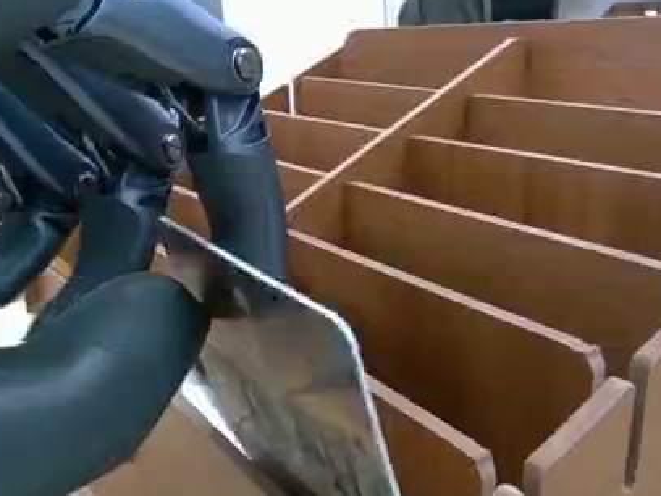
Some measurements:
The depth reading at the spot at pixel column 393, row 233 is one hundred ninety-six millimetres.
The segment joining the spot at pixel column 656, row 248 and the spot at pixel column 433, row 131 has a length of eighty millimetres.
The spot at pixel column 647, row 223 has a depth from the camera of one hundred seventy-one millimetres.
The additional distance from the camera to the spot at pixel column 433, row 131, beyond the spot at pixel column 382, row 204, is thirty-one millimetres.
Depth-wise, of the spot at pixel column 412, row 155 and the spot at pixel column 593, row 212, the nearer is the spot at pixel column 593, row 212.
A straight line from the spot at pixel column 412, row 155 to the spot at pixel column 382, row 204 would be thirty millimetres long.
